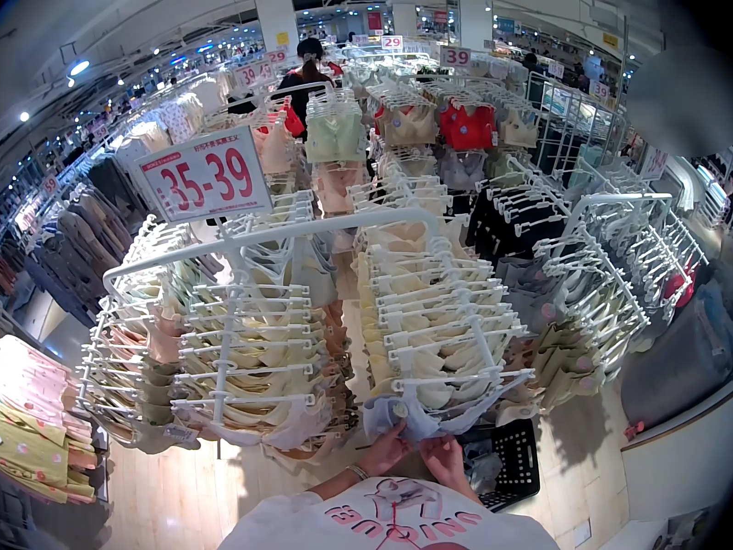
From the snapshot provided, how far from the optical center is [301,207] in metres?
0.705

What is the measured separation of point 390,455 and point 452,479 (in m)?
0.155

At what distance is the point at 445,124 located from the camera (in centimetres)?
143.0

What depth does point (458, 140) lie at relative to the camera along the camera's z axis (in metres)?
1.390

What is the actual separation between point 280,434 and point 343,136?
1237mm

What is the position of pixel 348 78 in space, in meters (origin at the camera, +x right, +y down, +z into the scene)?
(-0.121, -1.744, 2.061)

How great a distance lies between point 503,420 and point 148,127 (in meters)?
3.735

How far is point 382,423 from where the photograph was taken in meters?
0.535

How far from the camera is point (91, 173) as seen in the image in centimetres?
166.0

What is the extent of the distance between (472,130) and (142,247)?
5.363 feet

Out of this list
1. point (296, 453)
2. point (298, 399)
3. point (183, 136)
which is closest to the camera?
point (298, 399)

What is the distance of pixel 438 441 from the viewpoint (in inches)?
22.06

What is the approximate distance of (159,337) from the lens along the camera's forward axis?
0.552m

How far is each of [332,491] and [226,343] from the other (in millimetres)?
344

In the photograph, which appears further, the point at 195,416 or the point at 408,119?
the point at 408,119

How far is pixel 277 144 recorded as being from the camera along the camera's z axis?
1.246 meters

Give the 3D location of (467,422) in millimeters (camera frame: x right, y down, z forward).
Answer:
(207, 290, 483)

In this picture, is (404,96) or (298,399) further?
(404,96)

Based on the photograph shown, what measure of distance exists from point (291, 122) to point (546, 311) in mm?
1567

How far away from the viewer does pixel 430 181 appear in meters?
0.781

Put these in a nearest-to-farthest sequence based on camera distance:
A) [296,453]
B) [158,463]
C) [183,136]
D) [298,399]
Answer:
[298,399] < [296,453] < [158,463] < [183,136]

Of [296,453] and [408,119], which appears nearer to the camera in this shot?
[296,453]

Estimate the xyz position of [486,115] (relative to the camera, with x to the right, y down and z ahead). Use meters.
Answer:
(0.711, -0.922, 1.342)
